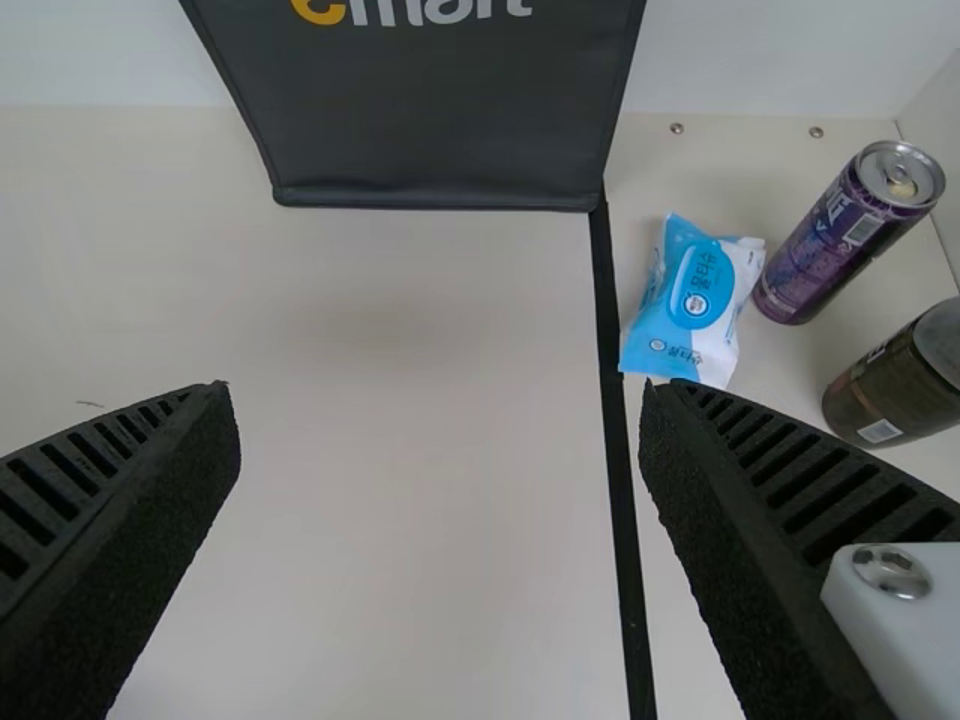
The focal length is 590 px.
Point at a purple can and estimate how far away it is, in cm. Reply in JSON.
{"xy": [888, 188], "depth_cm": 37.4}
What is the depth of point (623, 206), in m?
0.55
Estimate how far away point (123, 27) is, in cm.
52.5
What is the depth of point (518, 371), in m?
0.48
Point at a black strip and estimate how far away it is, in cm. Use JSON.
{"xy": [638, 663], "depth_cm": 38.9}
